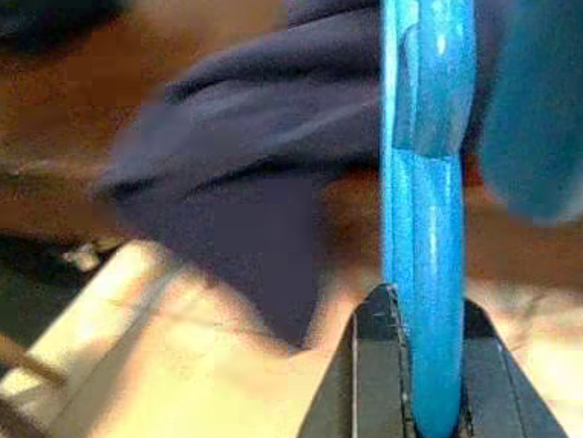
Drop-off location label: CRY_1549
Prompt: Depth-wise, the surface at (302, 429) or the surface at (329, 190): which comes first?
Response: surface at (302, 429)

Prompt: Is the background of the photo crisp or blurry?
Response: The background is blurry.

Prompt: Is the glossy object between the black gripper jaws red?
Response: No, the glossy object between the jaws is bright blue.

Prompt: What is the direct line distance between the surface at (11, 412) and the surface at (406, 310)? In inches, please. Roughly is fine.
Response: 46

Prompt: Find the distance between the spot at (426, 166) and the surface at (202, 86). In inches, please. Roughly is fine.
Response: 8

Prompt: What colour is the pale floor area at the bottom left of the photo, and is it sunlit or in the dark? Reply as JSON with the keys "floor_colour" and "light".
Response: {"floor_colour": "cream", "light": "sunlit"}

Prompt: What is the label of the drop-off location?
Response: The drop-off location label is CRY_1549.

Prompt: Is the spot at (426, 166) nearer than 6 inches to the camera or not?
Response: Yes

